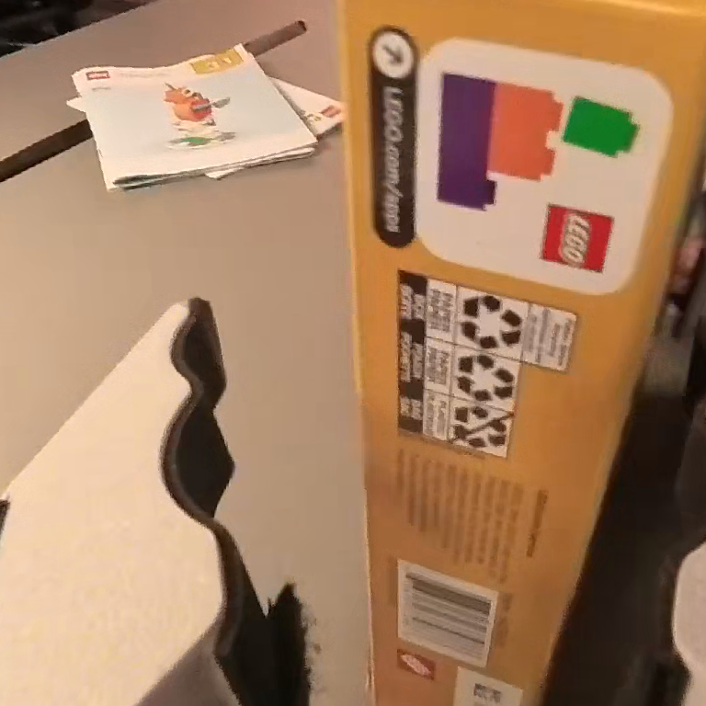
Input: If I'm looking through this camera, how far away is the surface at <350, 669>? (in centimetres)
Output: Estimated at 21.9 cm.
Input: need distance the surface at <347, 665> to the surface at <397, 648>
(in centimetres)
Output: It comes to 4.9 cm.
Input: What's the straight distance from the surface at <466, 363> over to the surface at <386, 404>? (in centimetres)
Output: Roughly 1.9 cm.
